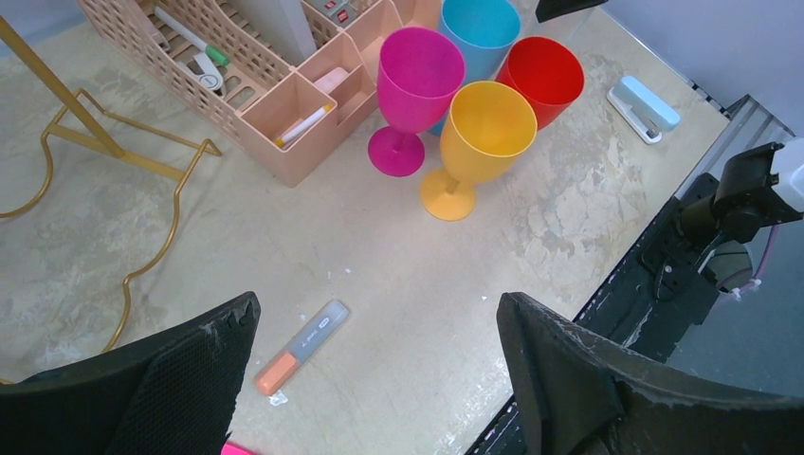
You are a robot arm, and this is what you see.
- the stapler at pixel (648, 114) estimated length: 9.9 cm
- distant one of the marker at pixel (314, 334), the stapler at pixel (648, 114): The stapler
- estimated depth of the rack at pixel (272, 97): 43.8 cm
